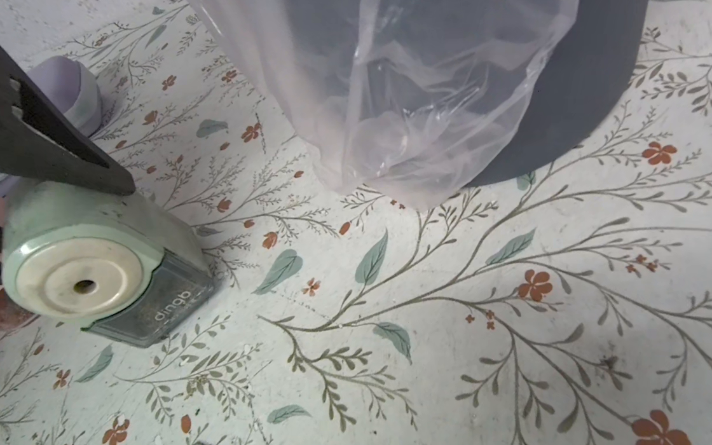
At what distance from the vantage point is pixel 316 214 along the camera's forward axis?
0.283 metres

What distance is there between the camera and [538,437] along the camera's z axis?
0.538 ft

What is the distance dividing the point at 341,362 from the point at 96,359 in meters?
0.176

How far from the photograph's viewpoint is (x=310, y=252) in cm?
26.9

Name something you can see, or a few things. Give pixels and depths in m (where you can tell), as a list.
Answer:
- lined grey bin [425, 35]: 0.132 m
- sharpener [94, 260]: 0.233 m
- dark see-through tray [161, 311]

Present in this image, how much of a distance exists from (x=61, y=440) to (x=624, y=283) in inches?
12.85

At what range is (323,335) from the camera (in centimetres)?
23.6

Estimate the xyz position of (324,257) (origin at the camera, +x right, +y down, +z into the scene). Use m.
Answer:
(-0.017, 0.020, 0.262)

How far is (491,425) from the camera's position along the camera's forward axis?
175mm

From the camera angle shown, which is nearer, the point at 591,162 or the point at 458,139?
the point at 458,139

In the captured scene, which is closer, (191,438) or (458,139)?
(458,139)

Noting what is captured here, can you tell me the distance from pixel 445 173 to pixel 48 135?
0.587ft

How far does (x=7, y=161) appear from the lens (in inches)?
8.21

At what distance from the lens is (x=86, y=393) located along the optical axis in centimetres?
29.5

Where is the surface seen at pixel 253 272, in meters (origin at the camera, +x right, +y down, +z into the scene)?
(-0.061, 0.030, 0.282)

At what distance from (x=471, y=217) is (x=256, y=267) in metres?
0.138

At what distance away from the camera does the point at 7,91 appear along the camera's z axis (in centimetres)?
20.9

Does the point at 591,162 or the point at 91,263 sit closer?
the point at 591,162
